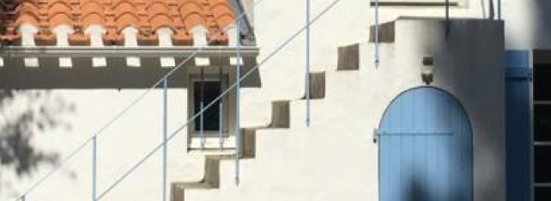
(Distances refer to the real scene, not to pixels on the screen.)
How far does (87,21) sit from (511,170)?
360 centimetres

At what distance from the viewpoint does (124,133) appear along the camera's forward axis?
447 inches

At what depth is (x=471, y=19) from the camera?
10.7 m

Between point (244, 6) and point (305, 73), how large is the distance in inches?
45.9

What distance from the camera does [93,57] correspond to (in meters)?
11.2

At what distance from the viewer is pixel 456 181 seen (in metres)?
10.8

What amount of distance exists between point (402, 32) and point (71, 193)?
293cm

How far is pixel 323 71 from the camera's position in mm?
11040

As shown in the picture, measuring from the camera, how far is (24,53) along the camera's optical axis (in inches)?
429

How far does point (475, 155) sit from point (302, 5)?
1958 mm

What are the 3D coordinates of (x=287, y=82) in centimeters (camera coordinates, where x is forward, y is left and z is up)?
(1164, -10, 14)

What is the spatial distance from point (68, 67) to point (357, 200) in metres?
2.52

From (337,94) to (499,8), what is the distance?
1.82 m

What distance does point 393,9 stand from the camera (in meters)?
12.0

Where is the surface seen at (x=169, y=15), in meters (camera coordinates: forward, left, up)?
(11.49, 0.85, 0.69)

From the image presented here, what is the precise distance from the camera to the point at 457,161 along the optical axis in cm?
1080

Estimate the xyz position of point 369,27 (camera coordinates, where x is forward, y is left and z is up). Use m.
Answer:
(11.73, -0.78, 0.60)

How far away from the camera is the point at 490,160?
10.8 metres
